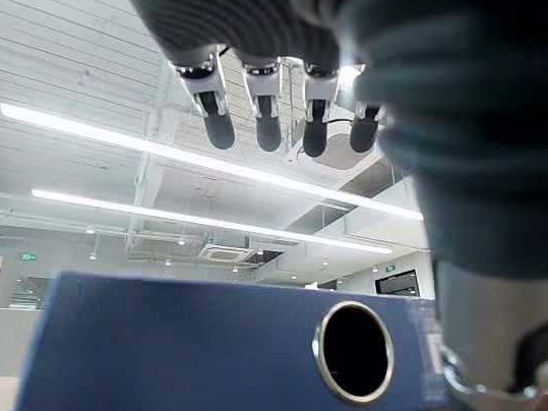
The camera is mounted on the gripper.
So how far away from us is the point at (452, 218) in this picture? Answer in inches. Depth: 2.6 inches.
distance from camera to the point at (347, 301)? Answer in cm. The depth is 11.2 centimetres.
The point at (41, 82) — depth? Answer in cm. Looks like 221.7 centimetres.
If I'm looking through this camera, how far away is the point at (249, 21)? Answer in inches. I'd estimate 3.2 inches.
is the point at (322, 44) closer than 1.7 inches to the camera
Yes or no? no
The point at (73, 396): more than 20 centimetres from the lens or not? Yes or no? no
